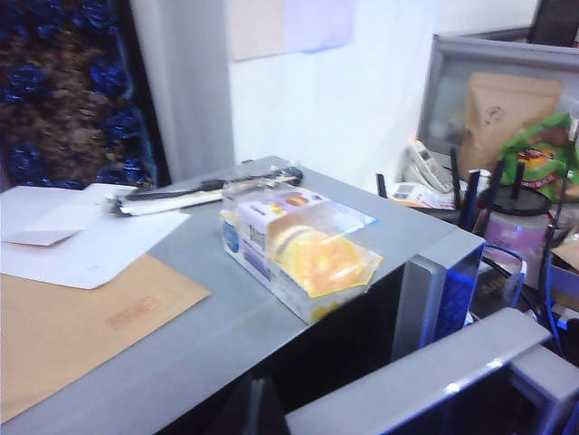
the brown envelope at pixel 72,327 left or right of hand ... Left
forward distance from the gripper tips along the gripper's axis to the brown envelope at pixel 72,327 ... 143 millimeters
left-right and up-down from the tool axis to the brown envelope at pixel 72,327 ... Left by 144 millimeters / down by 121 millimeters
